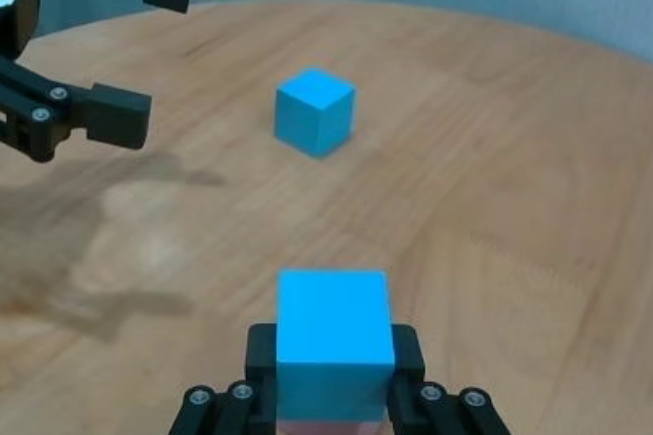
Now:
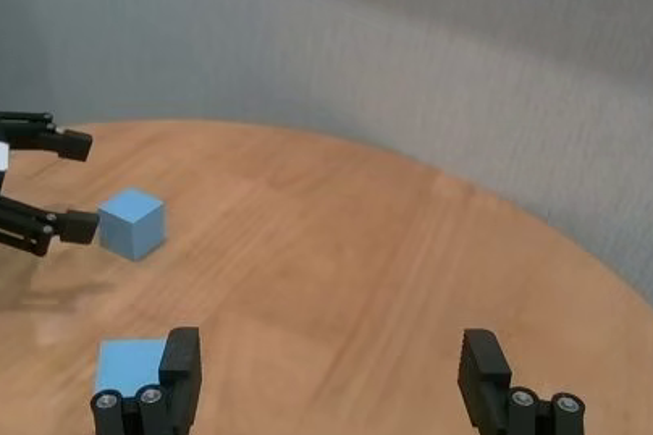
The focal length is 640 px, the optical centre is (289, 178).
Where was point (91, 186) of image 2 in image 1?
[255, 69]
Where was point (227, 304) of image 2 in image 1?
[437, 219]
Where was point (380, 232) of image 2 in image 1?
[618, 143]
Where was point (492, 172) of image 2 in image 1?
out of view
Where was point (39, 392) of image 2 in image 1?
[218, 309]
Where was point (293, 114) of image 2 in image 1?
[480, 0]
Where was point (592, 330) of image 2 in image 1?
out of view
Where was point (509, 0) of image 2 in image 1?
out of view
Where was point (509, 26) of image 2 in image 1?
out of view
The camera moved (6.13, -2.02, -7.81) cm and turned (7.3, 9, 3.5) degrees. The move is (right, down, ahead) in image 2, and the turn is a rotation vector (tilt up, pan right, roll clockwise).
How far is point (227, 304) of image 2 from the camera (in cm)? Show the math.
Match in image 1: (437, 219)
Lens distortion: small
With the camera's turn undone = (437, 219) rotated by (-7.3, -9, -3.5) degrees = (340, 294)
Shift in x = 340 - 227 = 113 px
Pixels from centre = 340 - 289 = 51 px
Depth = (focal length * move right - pixels from centre * move ahead) / shift = (640 * 6.13 - 51 * (-7.81)) / 113 = (3923.2 - (-398.31)) / 113 = 4321.51 / 113 = 38.2 cm
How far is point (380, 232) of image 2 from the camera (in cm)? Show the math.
Match in image 1: (618, 143)
Lens distortion: small
With the camera's turn undone = (618, 143) rotated by (-7.3, -9, -3.5) degrees = (499, 209)
Shift in x = 499 - 380 = 119 px
Pixels from centre = 499 - 289 = 210 px
Depth = (focal length * move right - pixels from centre * move ahead) / shift = (640 * 6.13 - 210 * (-7.81)) / 119 = (3923.2 - (-1640.1)) / 119 = 5563.3 / 119 = 46.8 cm
